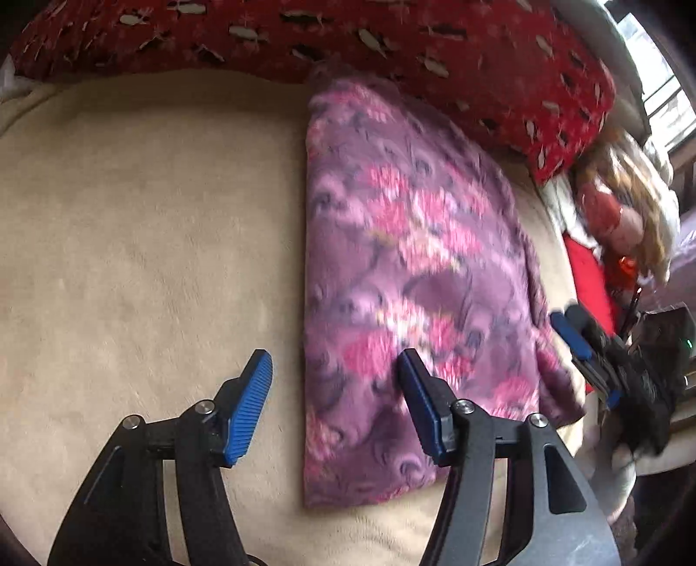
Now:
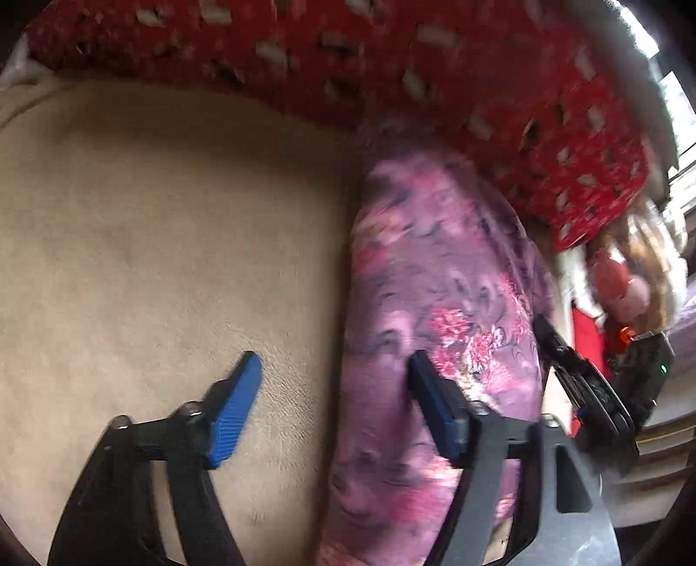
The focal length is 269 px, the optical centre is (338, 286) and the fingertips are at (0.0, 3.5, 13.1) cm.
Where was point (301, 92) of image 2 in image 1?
[272, 60]
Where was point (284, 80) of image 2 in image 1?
[257, 53]
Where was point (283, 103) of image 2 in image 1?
[258, 72]
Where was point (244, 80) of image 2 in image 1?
[222, 58]
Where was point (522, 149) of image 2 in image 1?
[480, 82]
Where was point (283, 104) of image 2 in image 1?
[258, 72]
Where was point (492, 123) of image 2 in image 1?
[445, 62]
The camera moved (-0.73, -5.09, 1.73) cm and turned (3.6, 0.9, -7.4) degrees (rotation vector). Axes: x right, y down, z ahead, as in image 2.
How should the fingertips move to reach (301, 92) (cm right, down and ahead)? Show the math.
Match in image 1: (272, 60)
Lens distortion: too large to triangulate
Depth by eye ≈ 18.1 cm
Right of the camera ≈ -3.1 cm
Down from the camera ≈ -16.3 cm
From the fingertips = (right, down, depth) - fingertips = (-3.1, -16.3, 18.1) - (0.0, 3.5, 13.1) = (-3.1, -19.8, 5.0) cm
Would closing now pinch that exact spot? no
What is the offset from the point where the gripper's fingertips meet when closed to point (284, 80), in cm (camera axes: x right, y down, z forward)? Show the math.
Match in image 1: (257, 53)
Lens distortion: too large to triangulate
Depth by eye ≈ 17.0 cm
Right of the camera ≈ -4.4 cm
Down from the camera ≈ -16.9 cm
From the fingertips = (right, down, depth) - fingertips = (-4.4, -16.9, 17.0) - (0.0, 3.5, 13.1) = (-4.4, -20.4, 3.9) cm
Would closing now pinch that exact spot? no
